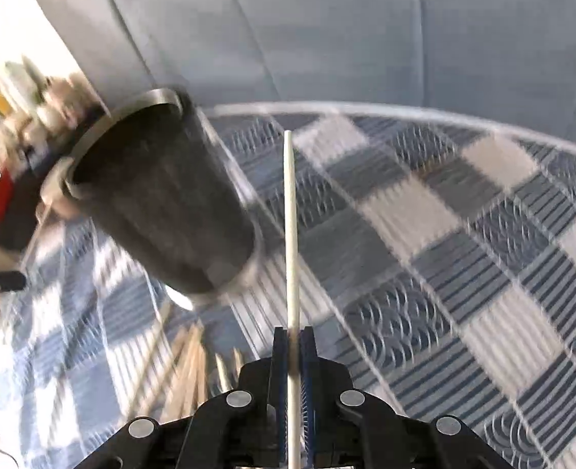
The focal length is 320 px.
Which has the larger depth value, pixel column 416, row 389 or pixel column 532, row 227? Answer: pixel column 532, row 227
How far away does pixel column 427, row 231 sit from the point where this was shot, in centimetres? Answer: 27.0
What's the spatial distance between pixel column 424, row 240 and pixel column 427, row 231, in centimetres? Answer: 1.0
